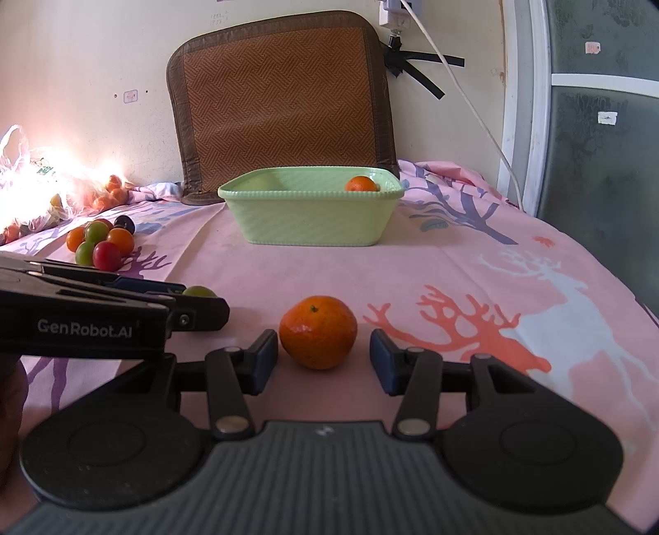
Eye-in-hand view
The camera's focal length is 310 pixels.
Q: The light green basket at (278, 205) stays put while the orange at (319, 329) is moved to it. Is that move closer to the camera or farther from the camera?
A: Farther
Q: quick one: does the tomato at (120, 236) move right or left to get to the light green basket at (278, 205)?
A: Right
Q: The tomato at (120, 236) stays put while the orange at (319, 329) is moved to it. Is that move closer to the camera or farther from the camera?
A: Farther
Q: For a robot that picked up the orange at (319, 329), which way would it carry it to reach the tomato at (120, 236), left or right in the frame?
A: Left
